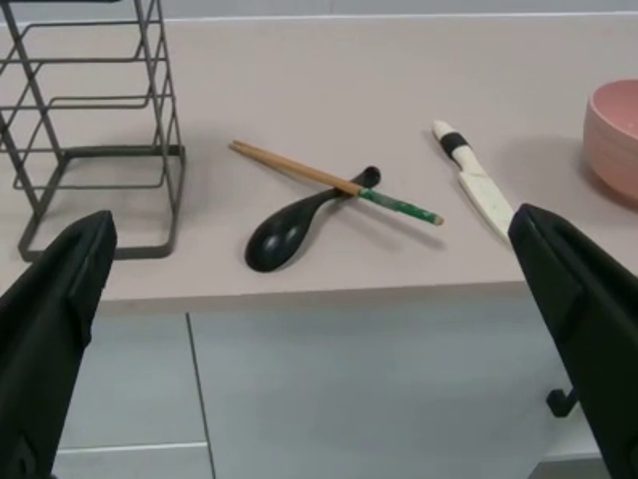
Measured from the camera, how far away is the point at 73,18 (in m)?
0.800

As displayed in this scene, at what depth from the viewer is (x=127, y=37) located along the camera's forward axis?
76.1cm

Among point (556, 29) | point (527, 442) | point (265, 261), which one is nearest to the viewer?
point (265, 261)

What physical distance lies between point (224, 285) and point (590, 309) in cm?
30.0

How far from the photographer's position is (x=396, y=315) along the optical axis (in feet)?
1.381

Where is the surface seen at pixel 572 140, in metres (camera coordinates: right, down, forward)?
(0.263, -0.102, 0.571)

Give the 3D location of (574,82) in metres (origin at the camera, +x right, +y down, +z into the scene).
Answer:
(0.319, -0.196, 0.691)

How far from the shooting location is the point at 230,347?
16.74 inches

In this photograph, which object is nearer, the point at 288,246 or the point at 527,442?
the point at 288,246

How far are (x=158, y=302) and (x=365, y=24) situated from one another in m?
0.625

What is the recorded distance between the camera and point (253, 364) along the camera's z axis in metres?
0.444

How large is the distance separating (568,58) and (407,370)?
1.734 ft

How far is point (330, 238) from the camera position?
423mm

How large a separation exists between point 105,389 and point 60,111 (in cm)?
31.9

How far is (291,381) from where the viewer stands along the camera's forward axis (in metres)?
0.467

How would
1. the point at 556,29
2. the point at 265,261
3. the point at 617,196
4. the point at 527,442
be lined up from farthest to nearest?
the point at 556,29 > the point at 527,442 > the point at 617,196 > the point at 265,261

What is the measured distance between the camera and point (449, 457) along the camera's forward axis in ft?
1.982

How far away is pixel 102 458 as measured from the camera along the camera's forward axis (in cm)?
52.8

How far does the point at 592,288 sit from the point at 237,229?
1.139 feet

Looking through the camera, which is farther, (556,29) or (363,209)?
(556,29)

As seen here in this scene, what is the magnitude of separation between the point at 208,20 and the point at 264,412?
0.617m

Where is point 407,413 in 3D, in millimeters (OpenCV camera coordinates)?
(87, 175, 529)
